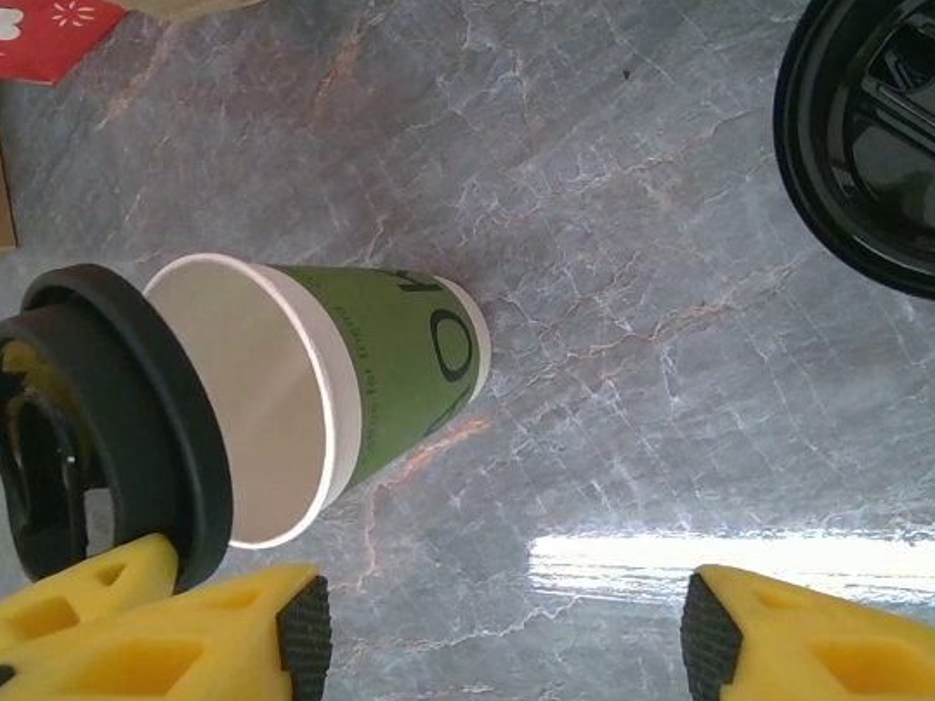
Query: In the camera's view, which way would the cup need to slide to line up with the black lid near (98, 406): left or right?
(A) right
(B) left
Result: B
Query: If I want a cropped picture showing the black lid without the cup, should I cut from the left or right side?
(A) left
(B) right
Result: B
